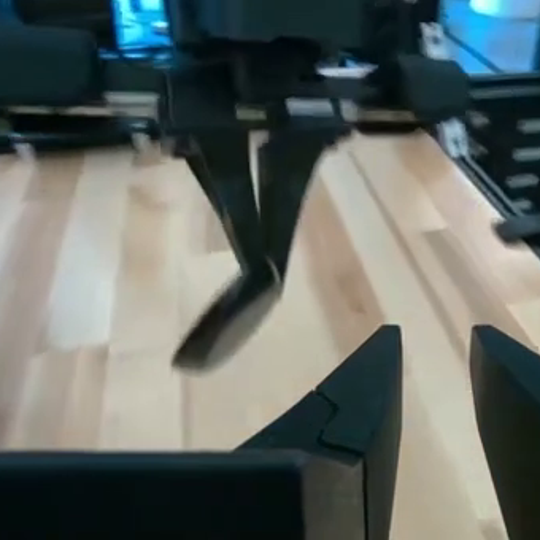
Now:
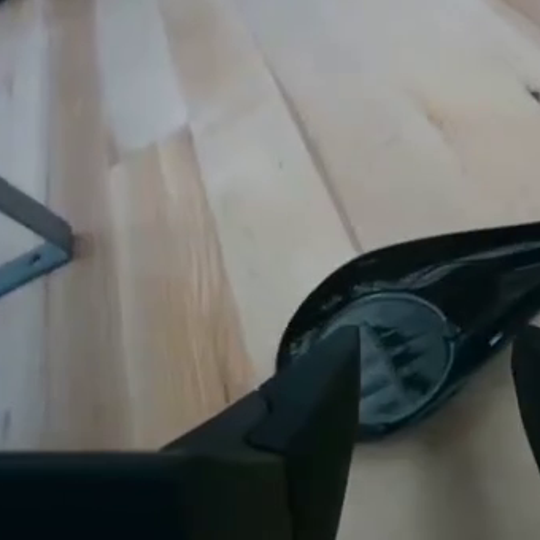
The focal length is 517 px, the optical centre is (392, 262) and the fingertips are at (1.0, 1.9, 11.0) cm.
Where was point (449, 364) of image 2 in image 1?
out of view
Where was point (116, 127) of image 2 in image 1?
[51, 323]
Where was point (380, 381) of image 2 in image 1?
out of view
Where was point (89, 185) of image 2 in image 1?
[10, 364]
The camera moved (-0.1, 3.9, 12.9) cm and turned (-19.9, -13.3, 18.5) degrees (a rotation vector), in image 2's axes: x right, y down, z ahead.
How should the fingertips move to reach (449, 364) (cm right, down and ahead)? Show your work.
Same point in image 1: out of view, so can't triangulate
Depth: about 12.5 cm
Right of the camera = (x - centre x) * depth / focal length = (449 - 392) * 12.5 / 517 = 1.4 cm
Down from the camera = (y - centre y) * depth / focal length = (364 - 262) * 12.5 / 517 = 2.5 cm
Offset = (right, down, depth) - fingertips = (1.4, 2.5, 12.5) - (1.0, 1.9, 11.0) = (0.4, 0.6, 1.5) cm
Would the fingertips close on that exact spot? maybe
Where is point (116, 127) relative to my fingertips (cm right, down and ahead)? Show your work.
Same point in image 1: (51, 323)
Lens distortion: small
Without the rotation = (51, 323) rotated by (19.9, 13.3, -18.5) degrees = (209, 223)
Parallax in y = 223 - 127 = 96 px
Pixels from centre = 223 - 262 = -39 px
Depth = (focal length * move down - pixels from centre * move ahead) / parallax = (517 * 3.9 - (-39) * 12.9) / 96 = (2016.3 - (-503.1)) / 96 = 2519.4 / 96 = 26.2 cm
Right of the camera = (x - centre x) * depth / focal length = (116 - 392) * 26.2 / 517 = -14.0 cm
Down from the camera = (y - centre y) * depth / focal length = (127 - 262) * 26.2 / 517 = -6.8 cm
Offset = (right, down, depth) - fingertips = (-14.0, -6.8, 26.2) - (1.0, 1.9, 11.0) = (-15.0, -8.7, 15.2) cm
Would the fingertips close on that exact spot? no
